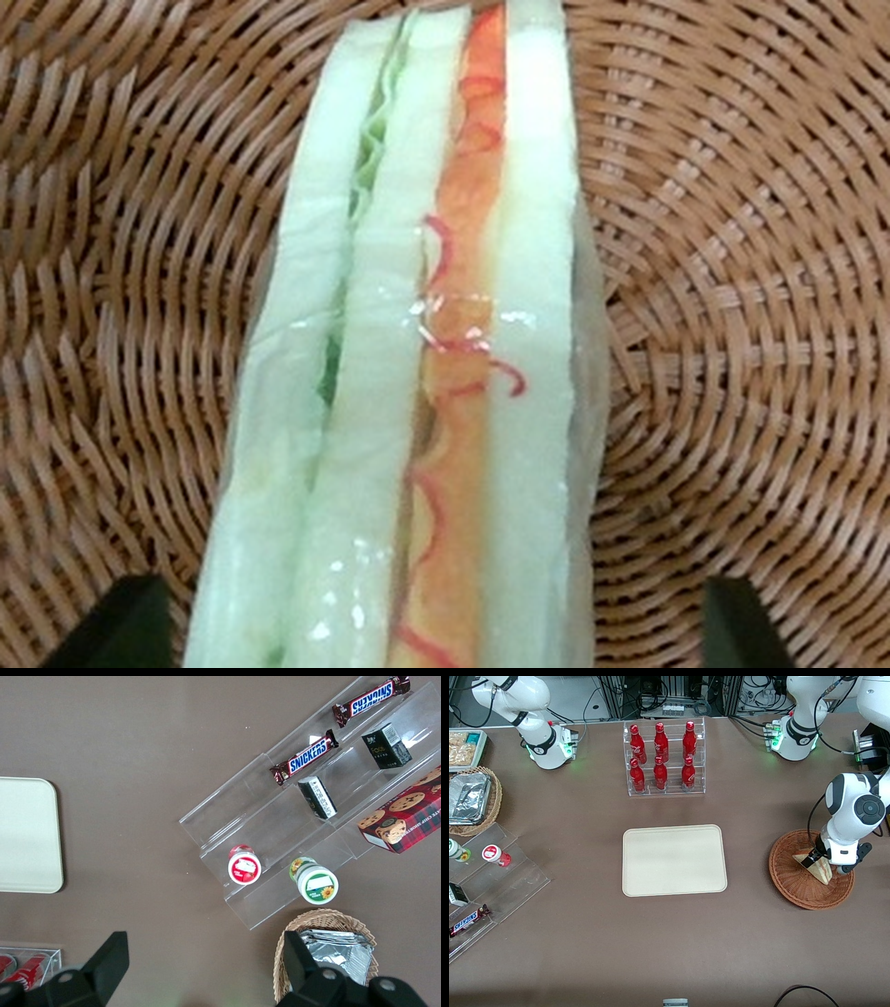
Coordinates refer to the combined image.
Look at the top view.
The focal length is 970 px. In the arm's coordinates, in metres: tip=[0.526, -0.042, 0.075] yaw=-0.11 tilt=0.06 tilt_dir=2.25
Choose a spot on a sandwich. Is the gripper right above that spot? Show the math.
Sandwich: pixel (422, 400)
Going straight down, the gripper lands at: (443, 599)
Gap right in the image ≈ 0.001 m
Gap up in the image ≈ 0.039 m
Image right, in the arm's axes = (cos(yaw), sin(yaw)) = (cos(-0.11), sin(-0.11)) = (0.994, -0.110)
Image up, in the arm's axes = (-sin(yaw), cos(yaw)) = (0.110, 0.994)
Move = gap right × image right + gap up × image up = 0.001 × (0.994, -0.110) + 0.039 × (0.110, 0.994) = (0.005, 0.039) m
Target = tip + move = (0.526, -0.042) + (0.005, 0.039) = (0.531, -0.003) m
Distance to move = √(0.005² + 0.039²) = 0.039 m
Lined up (within 0.02 m)? 0.039 ≥ 0.02, so no
